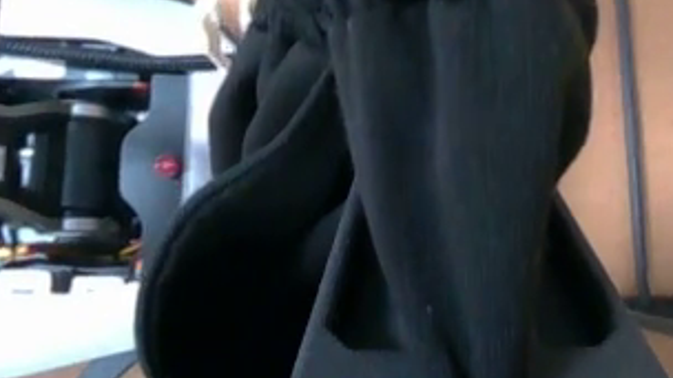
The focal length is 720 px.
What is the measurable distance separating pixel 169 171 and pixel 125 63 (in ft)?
0.485

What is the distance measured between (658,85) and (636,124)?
0.081 m

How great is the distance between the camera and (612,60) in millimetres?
1160

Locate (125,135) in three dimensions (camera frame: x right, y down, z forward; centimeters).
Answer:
(-27.0, -7.1, 94.4)

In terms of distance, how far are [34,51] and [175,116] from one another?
199mm

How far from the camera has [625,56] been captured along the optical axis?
115.4cm

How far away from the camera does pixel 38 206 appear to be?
3.034ft

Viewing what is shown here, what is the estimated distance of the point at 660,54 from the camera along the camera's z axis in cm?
116.3

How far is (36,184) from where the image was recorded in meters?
0.928

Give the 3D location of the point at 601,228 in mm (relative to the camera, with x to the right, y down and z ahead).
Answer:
(434, 64, 1152)

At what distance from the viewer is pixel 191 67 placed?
0.917 m

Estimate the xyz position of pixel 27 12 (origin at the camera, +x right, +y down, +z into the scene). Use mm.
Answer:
(-394, -229, 937)

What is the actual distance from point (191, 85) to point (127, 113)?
9.8 cm

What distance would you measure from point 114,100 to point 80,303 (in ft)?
0.850

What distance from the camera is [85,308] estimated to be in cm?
91.2

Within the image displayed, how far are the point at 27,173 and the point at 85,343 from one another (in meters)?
0.224

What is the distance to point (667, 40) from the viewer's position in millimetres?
1163

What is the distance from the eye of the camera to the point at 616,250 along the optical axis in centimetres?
114.9
